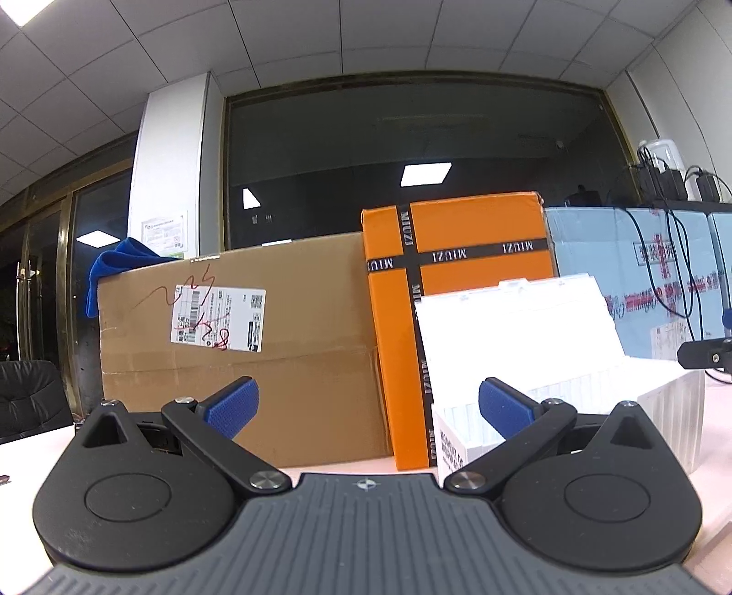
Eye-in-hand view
- i need the depth for the white ribbed plastic box at (x=594, y=366)
I need it in cm. Digits only.
= 27.1
- please estimate depth for the brown carton at (x=256, y=347)
I need it in cm. Digits only.
= 39.5
- Which is farther out, the blue cloth at (x=109, y=270) or the point at (x=378, y=52)?
= point at (x=378, y=52)
- Which is the far one, the orange MIUZI box at (x=462, y=284) or the point at (x=218, y=203)?
= point at (x=218, y=203)
- Identify the one closer to the camera: the point at (x=465, y=224) or the point at (x=398, y=125).
= point at (x=465, y=224)
- Say how far the point at (x=378, y=52) is from the white ribbed plastic box at (x=594, y=366). I need it in cm. Digits only.
= 238.6
- Work out how far the point at (x=542, y=98) is from the camera's viewpoint. I need it in cm. Digits only.
= 230.9
